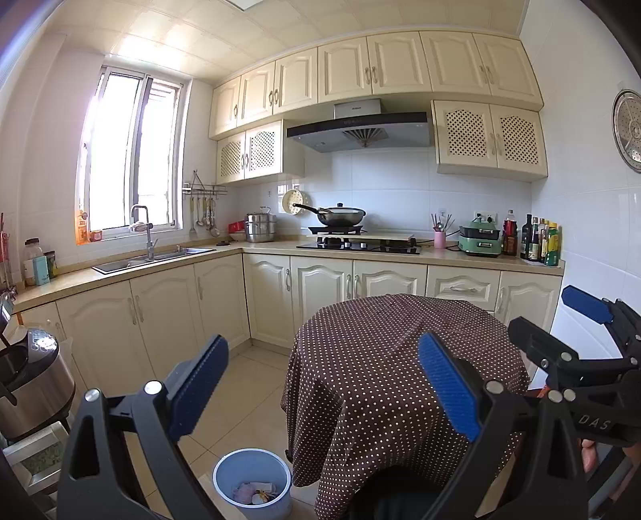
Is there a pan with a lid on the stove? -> Yes, a lidded pan is sitting on the stove.
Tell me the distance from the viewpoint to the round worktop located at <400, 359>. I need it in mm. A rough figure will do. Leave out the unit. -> 460
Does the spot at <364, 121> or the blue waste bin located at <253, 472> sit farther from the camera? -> spot at <364, 121>
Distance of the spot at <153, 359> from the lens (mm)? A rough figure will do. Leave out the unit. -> 1039
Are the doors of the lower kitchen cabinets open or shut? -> The lower cabinet doors are shut.
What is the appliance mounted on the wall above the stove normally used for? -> Drawing away cooking smoke and steam
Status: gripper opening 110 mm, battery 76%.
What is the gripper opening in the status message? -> 110 mm
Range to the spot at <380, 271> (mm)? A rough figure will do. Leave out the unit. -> 1295
